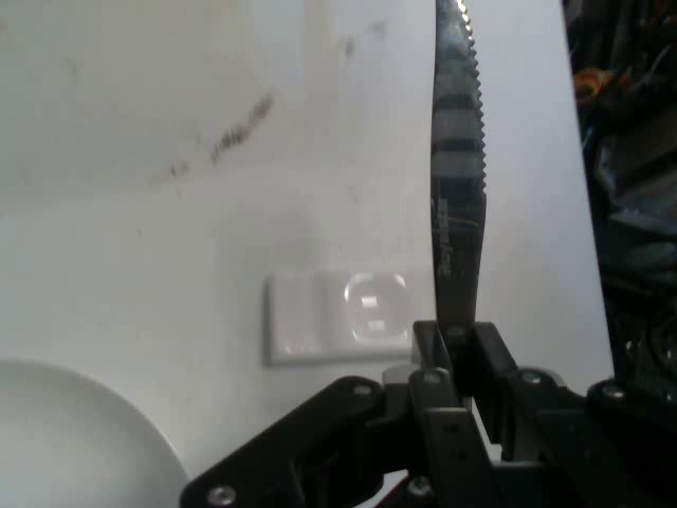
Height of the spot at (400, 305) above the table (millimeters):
17
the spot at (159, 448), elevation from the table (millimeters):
22
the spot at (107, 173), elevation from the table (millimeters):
0
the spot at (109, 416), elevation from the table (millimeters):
18
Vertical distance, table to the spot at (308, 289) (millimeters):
16
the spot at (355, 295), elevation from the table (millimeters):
17
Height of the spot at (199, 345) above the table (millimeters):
0
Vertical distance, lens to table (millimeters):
319
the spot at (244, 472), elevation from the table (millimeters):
205
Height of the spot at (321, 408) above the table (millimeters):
187
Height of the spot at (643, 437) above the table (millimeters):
198
